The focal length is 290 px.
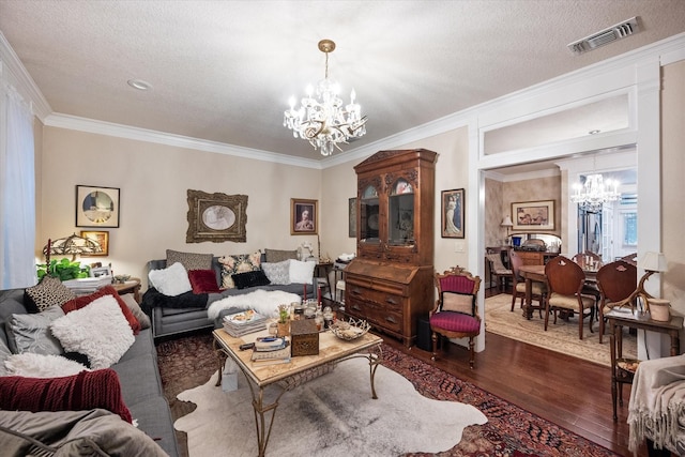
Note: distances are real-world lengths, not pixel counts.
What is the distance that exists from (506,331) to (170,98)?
504 centimetres

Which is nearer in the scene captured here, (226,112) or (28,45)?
(28,45)

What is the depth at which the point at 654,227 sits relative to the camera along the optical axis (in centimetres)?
225

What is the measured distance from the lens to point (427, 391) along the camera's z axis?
2496 millimetres

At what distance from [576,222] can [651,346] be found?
4.45m

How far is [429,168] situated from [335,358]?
264cm

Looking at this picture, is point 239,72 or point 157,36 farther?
point 239,72

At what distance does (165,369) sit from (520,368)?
355 cm

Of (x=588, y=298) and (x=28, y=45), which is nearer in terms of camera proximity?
(x=28, y=45)

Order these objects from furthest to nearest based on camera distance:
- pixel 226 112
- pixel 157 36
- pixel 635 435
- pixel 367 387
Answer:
pixel 226 112 → pixel 367 387 → pixel 157 36 → pixel 635 435

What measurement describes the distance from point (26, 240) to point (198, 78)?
2158 millimetres

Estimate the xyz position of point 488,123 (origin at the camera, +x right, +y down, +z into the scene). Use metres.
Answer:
(1.62, -1.17, 3.21)

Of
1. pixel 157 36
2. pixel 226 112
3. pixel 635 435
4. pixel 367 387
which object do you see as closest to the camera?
pixel 635 435

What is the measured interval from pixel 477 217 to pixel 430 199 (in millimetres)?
638

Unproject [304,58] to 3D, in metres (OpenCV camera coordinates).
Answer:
(-0.31, -1.40, 2.38)

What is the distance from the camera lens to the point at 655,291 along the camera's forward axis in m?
2.27

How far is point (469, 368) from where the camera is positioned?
9.62ft

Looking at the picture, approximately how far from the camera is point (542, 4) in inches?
70.8

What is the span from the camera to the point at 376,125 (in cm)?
387

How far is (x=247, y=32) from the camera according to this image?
205cm

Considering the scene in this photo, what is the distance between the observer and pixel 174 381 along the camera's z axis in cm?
264

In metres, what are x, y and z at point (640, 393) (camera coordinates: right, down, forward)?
(1.73, 0.96, 1.68)

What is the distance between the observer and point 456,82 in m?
2.75
